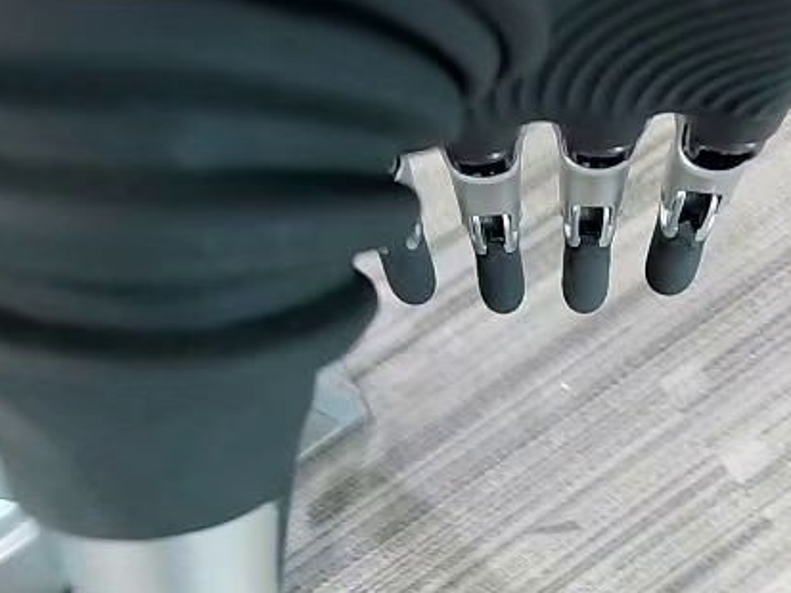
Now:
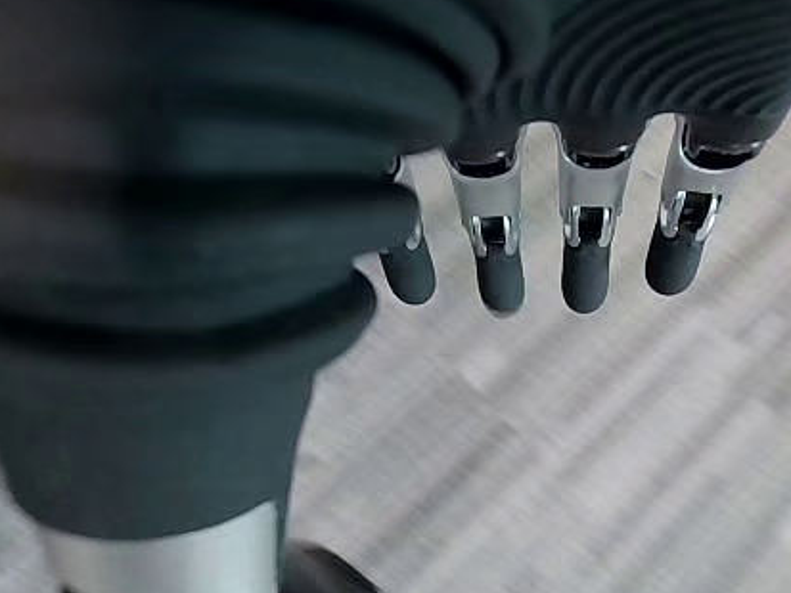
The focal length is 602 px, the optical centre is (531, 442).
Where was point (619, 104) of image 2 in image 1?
on the gripper
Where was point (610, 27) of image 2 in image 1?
on the gripper
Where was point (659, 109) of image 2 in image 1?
on the gripper
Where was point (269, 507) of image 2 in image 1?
on the gripper
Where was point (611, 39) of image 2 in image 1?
on the gripper
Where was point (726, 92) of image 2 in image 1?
on the gripper
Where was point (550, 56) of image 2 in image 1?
on the gripper
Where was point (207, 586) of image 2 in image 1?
on the gripper
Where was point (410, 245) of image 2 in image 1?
on the gripper
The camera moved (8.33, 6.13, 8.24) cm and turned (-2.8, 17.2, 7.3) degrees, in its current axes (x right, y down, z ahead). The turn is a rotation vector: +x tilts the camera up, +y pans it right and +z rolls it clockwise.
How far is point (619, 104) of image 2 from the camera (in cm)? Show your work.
In image 1: it moves with the camera, so can't triangulate
Depth ≈ 7.2 cm
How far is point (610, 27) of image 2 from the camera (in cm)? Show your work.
In image 1: it moves with the camera, so can't triangulate
Depth ≈ 6.0 cm
